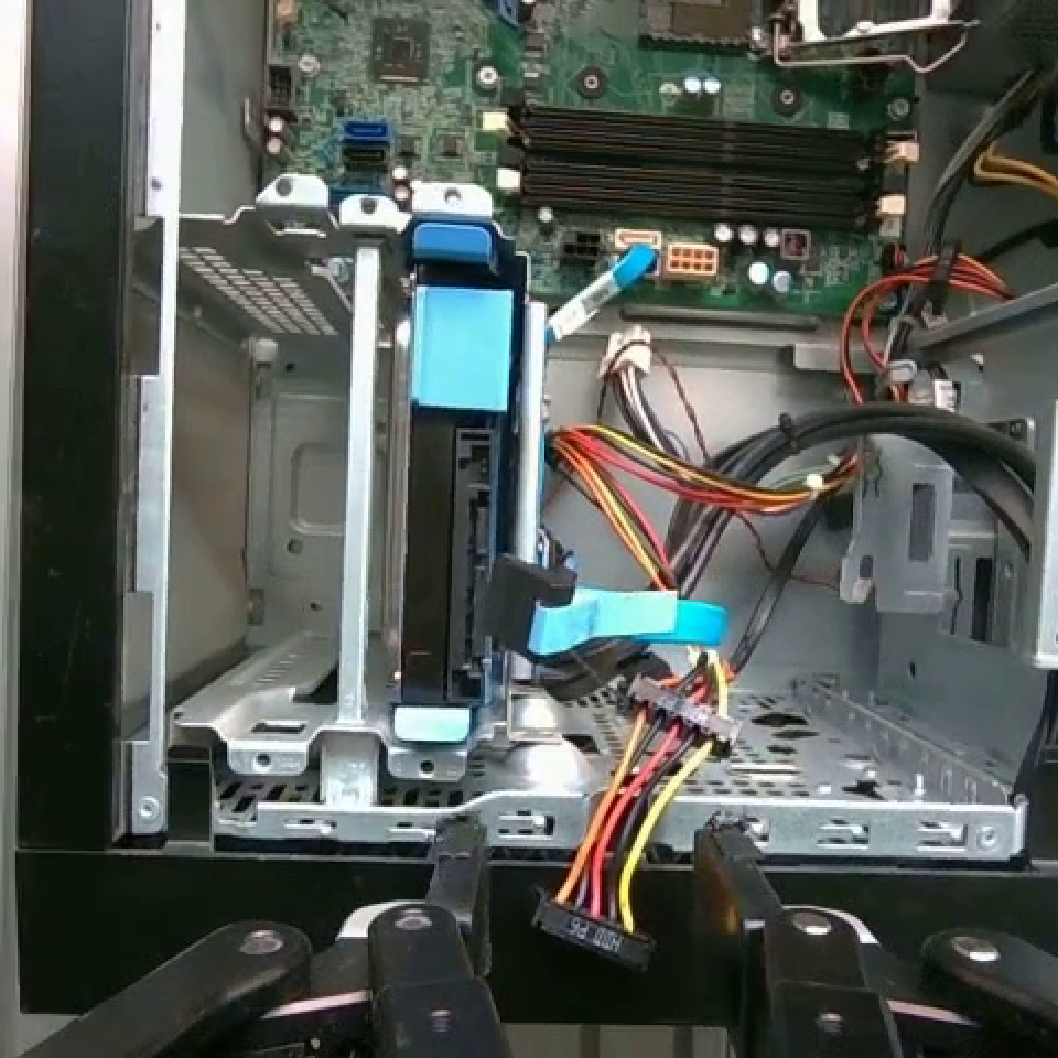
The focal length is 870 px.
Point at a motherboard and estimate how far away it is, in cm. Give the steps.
Pixel: (622, 122)
Edge pixels: (264, 148), (895, 161)
Apparent size = √((895 - 264)² + (161 - 148)²) = 631 px
Actual size ≈ 22.9 cm
Distance from the camera = focal length × actual size / apparent size = 870 × 22.9 / 631 = 31.6 cm
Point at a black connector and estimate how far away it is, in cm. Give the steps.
Pixel: (602, 937)
Edge pixels: (535, 911), (648, 956)
Apparent size = √((648 - 535)² + (956 - 911)²) = 122 px
Actual size ≈ 2.4 cm
Distance from the camera = focal length × actual size / apparent size = 870 × 2.4 / 122 = 17.1 cm
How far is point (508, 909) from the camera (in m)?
0.18
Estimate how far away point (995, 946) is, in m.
0.10
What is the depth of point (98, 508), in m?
0.17
